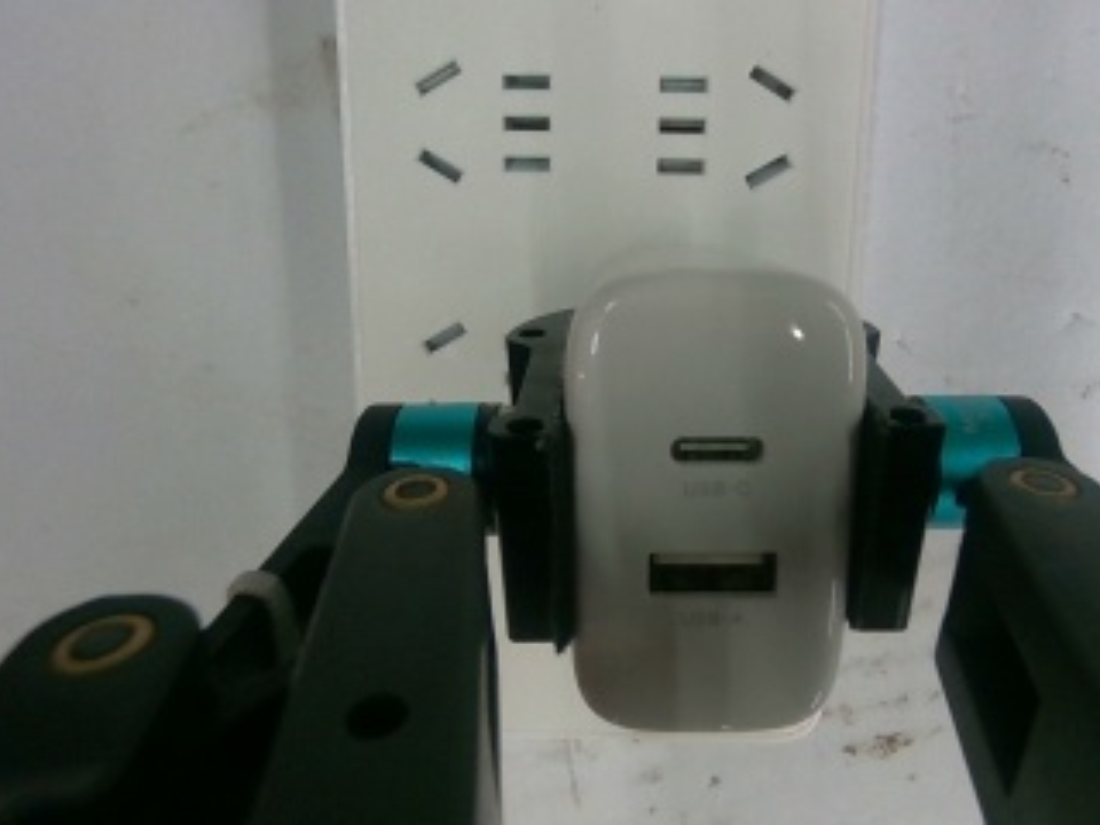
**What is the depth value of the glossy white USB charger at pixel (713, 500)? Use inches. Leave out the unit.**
3.3

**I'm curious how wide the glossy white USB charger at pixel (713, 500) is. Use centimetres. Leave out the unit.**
3.1

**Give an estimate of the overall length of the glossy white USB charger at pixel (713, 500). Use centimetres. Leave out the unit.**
5.5

